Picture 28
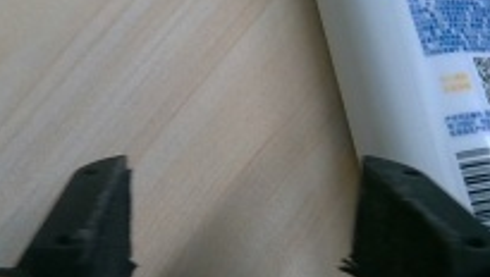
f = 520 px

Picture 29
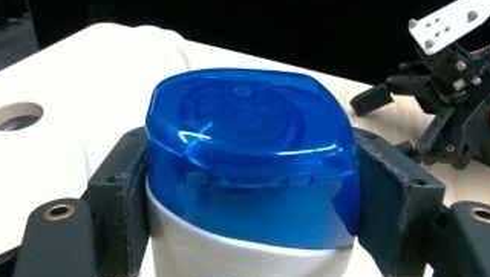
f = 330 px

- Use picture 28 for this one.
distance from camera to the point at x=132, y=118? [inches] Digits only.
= 5.7
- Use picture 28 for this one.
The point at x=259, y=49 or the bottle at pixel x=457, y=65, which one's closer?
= bottle at pixel x=457, y=65
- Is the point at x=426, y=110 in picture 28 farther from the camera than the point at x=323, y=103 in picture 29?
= Yes
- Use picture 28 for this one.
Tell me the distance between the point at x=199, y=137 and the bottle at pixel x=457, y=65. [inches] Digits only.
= 2.7
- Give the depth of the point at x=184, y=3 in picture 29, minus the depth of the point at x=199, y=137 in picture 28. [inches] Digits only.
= 38.3
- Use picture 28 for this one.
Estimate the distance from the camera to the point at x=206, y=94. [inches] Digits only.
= 6.0
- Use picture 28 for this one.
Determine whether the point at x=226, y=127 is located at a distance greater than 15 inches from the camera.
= No
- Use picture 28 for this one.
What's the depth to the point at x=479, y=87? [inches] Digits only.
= 5.0
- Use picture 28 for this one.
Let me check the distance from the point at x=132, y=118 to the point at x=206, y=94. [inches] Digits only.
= 0.9
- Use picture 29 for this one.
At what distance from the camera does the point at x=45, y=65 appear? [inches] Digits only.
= 15.1
